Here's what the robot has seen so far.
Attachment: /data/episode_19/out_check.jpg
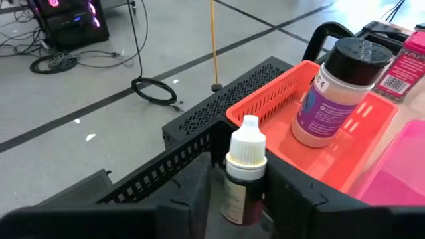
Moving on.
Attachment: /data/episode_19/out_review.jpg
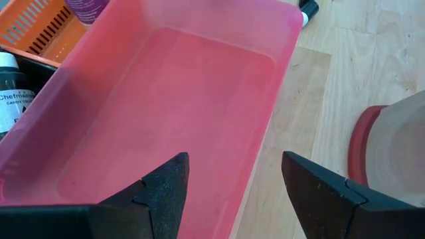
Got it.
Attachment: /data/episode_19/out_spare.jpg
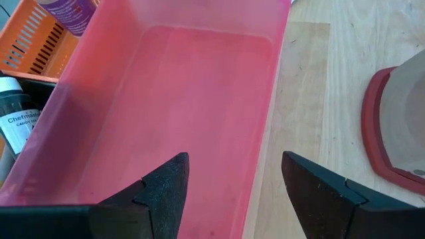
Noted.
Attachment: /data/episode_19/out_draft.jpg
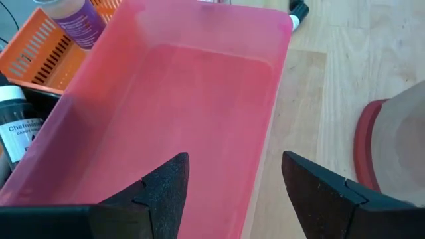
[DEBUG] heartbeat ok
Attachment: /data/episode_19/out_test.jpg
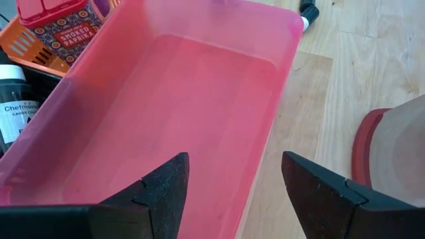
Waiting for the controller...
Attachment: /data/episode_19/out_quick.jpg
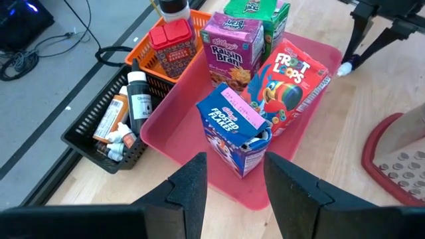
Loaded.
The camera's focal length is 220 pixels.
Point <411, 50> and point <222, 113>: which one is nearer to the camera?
Point <222, 113> sits closer.
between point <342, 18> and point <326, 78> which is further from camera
My answer is point <342, 18>.
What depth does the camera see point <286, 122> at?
I'd estimate 28.2 centimetres.
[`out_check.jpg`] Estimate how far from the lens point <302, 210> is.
I'd estimate 6.4 centimetres.
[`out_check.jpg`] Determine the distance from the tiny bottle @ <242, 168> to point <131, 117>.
~135.6 centimetres
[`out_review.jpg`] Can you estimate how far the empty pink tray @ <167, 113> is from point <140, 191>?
That's roughly 17.9 centimetres.
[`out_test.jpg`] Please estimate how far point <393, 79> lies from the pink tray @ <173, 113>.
approx 25.1 centimetres
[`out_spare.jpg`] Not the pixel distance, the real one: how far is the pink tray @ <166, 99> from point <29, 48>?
Estimated: 18.3 centimetres.
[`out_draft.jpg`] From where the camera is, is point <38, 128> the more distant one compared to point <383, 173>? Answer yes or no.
yes
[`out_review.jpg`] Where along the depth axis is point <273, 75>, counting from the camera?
I'd estimate 24.8 centimetres.
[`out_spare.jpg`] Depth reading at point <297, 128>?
Estimated at 21.1 centimetres.
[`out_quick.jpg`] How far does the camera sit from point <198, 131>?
34.5 centimetres, roughly.
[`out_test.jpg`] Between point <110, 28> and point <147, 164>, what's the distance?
It's about 14.5 centimetres.
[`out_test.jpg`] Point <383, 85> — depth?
It's about 23.9 centimetres away.
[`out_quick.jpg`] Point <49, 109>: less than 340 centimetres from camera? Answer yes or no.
yes
